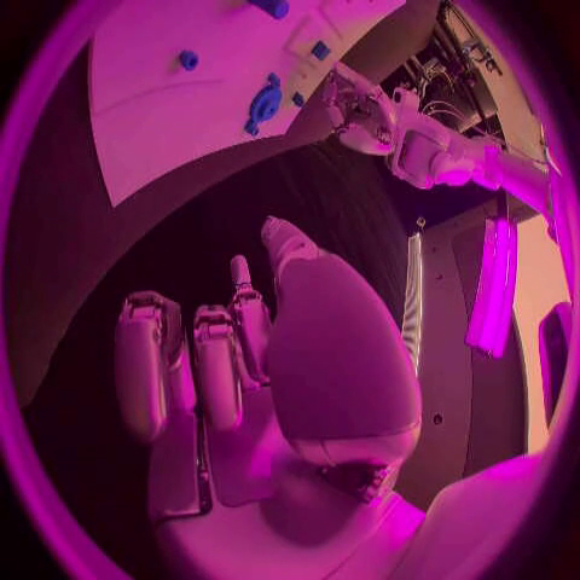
Of the spot at pixel (209, 117) and the spot at pixel (382, 219), nearest the camera position is the spot at pixel (209, 117).
As far as I can tell, the spot at pixel (400, 270) is 6.0 ft from the camera.
Comparing the spot at pixel (355, 168) and the spot at pixel (343, 193), the smaller distance from the camera belongs to the spot at pixel (343, 193).
